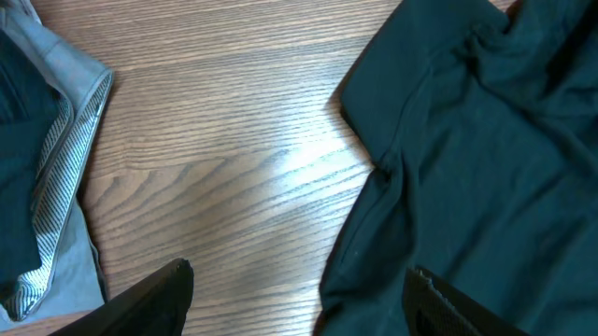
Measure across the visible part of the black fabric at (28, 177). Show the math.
Physical size ≈ 12.7 cm
Opposite edges: (28, 61), (28, 270)
Size in pixels = 270 - 61 = 209 px
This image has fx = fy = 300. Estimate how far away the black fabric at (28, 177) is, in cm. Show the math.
Distance = focal length × physical size / size in pixels = 300 × 12.7 / 209 = 18.2 cm
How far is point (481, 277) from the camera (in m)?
0.287
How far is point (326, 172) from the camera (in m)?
0.276
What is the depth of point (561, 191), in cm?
29.6
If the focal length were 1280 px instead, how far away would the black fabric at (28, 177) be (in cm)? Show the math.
Distance = focal length × physical size / size in pixels = 1280 × 12.7 / 209 = 77.8 cm
